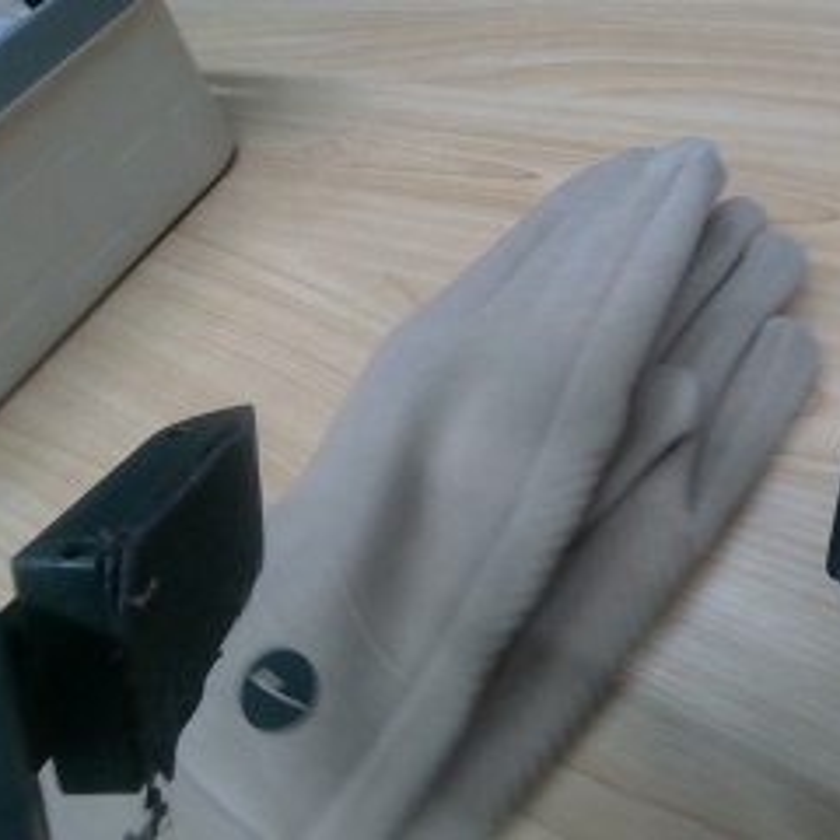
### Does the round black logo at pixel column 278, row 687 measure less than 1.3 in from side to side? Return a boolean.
true

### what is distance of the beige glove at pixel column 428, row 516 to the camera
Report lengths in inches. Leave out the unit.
6.3

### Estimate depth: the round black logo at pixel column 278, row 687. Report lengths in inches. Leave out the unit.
5.7

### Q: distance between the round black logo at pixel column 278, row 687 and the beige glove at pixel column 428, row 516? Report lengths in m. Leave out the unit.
0.045

